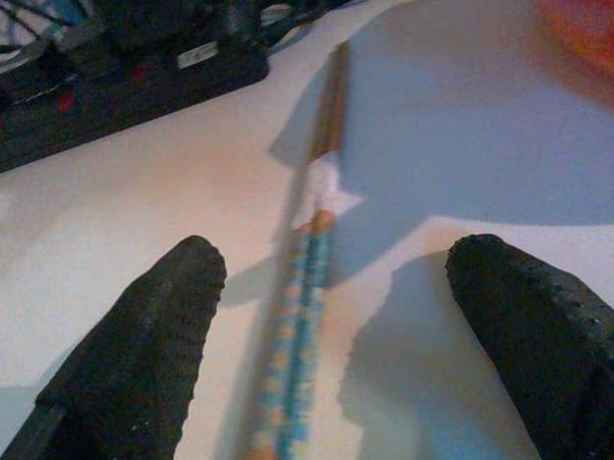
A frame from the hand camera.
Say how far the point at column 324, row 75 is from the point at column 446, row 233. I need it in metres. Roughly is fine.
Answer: Around 0.14 m, point to point.
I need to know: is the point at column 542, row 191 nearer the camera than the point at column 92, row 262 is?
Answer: Yes
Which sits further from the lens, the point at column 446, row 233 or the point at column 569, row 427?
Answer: That's the point at column 446, row 233.
